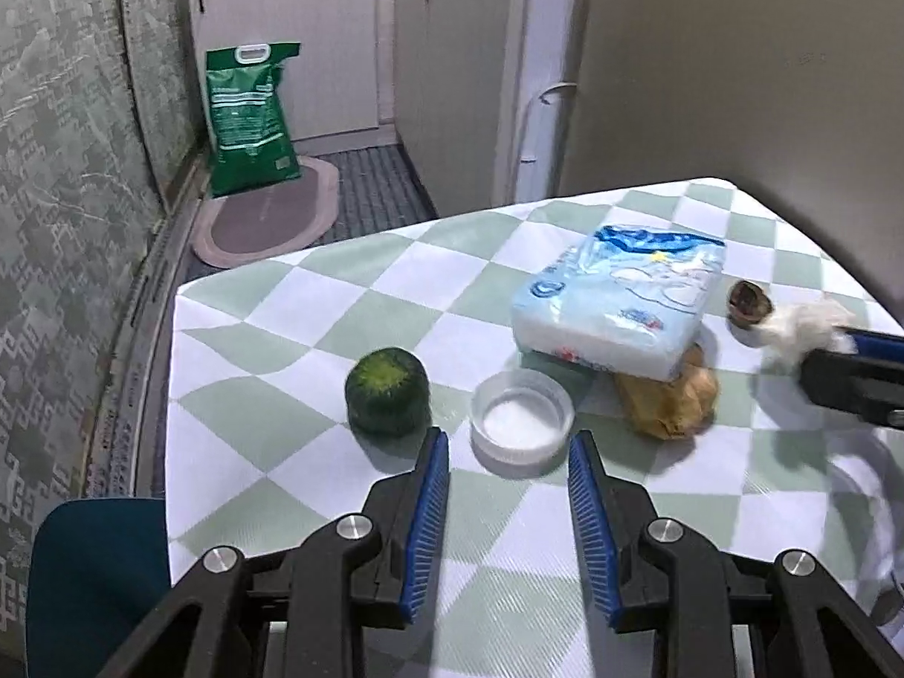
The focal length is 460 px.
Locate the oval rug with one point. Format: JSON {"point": [266, 212]}
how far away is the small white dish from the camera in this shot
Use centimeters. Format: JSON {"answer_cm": 13.6}
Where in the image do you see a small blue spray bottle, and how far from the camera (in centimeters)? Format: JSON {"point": null, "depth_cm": null}
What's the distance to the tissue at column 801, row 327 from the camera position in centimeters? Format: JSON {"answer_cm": 12.0}
